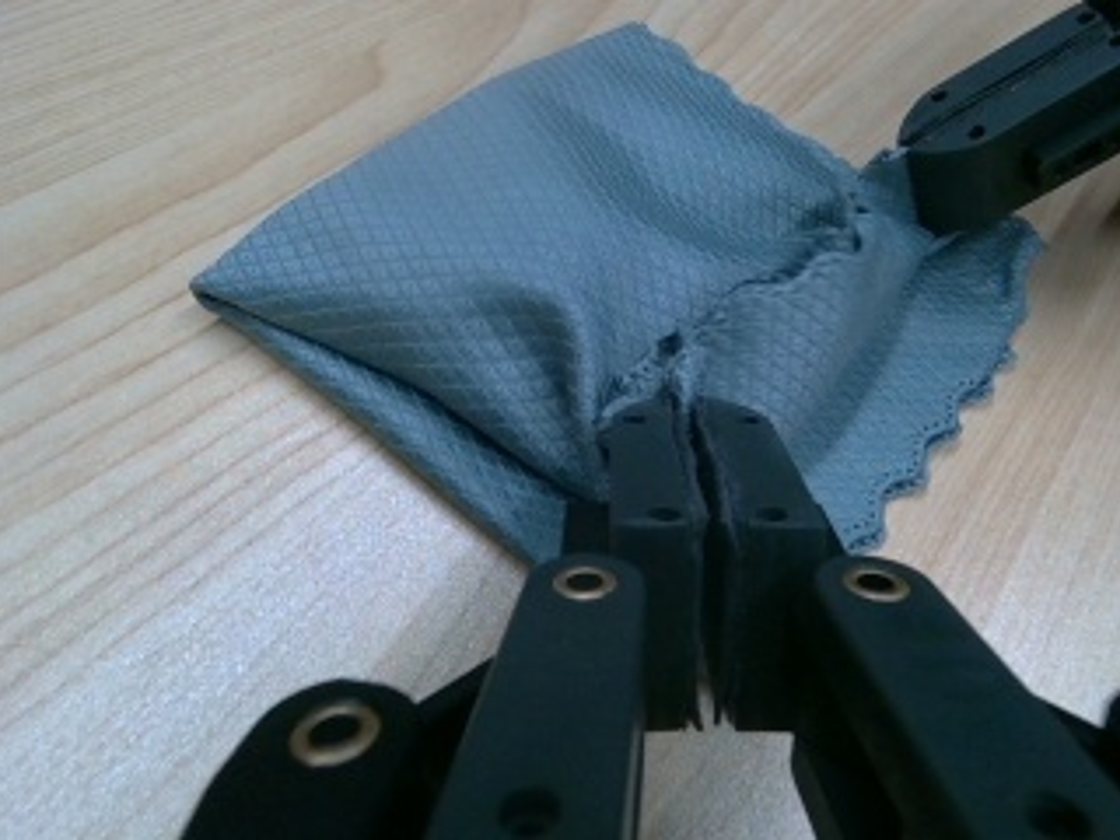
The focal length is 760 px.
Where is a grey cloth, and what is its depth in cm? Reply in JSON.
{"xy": [600, 246], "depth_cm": 11.8}
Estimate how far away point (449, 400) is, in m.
0.102
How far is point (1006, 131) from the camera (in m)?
0.134
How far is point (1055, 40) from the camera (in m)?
0.141
